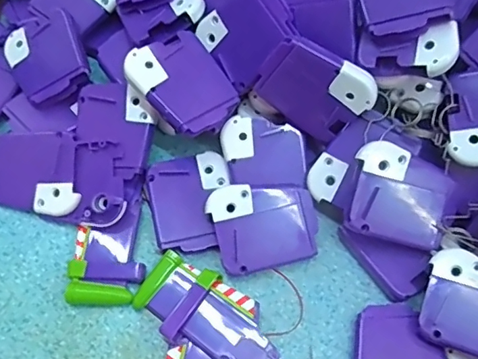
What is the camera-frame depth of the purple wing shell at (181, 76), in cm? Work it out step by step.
Edges: (148, 44), (218, 130)
Physical size across the view ≈ 6.7 cm
Size in pixels = √((218 − 148)² + (130 − 44)²) = 111 px
Focal length ≈ 510 px
Distance = focal length × physical size ÷ size in pixels = 510 × 6.7 ÷ 111 = 30.8 cm
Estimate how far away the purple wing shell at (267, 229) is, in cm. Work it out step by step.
Edges: (204, 212), (314, 212)
Physical size across the view ≈ 6.5 cm
Size in pixels = 314 − 204 = 110 px
Distance = focal length × physical size ÷ size in pixels = 510 × 6.5 ÷ 110 = 30.1 cm
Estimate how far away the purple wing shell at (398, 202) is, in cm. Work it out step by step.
Edges: (354, 157), (453, 181)
Physical size across the view ≈ 5.8 cm
Size in pixels = √((453 − 354)² + (181 − 157)²) = 102 px
Distance = focal length × physical size ÷ size in pixels = 510 × 5.8 ÷ 102 = 29.0 cm
